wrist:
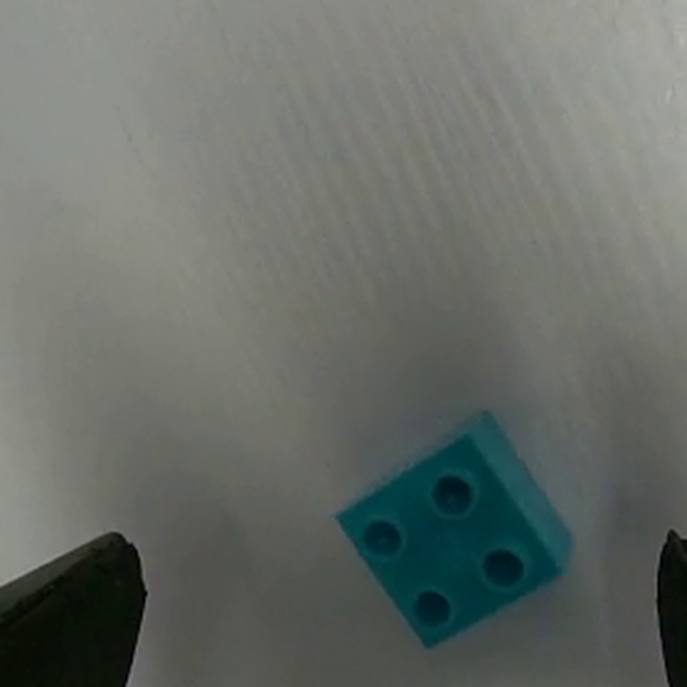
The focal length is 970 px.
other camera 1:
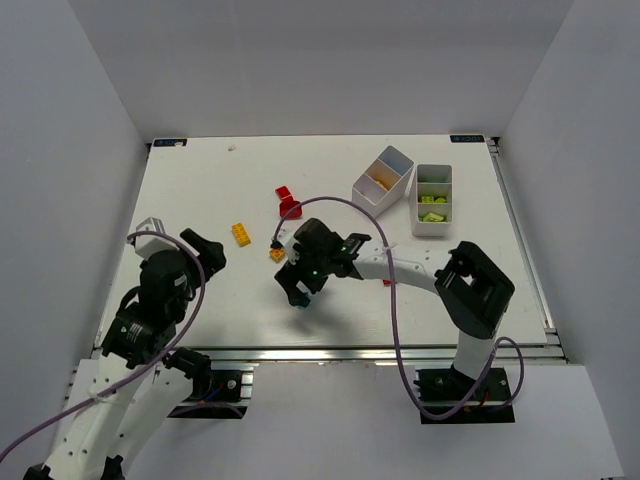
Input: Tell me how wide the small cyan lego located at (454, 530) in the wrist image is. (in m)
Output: 0.034m
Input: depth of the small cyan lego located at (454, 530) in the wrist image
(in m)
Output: 0.175m
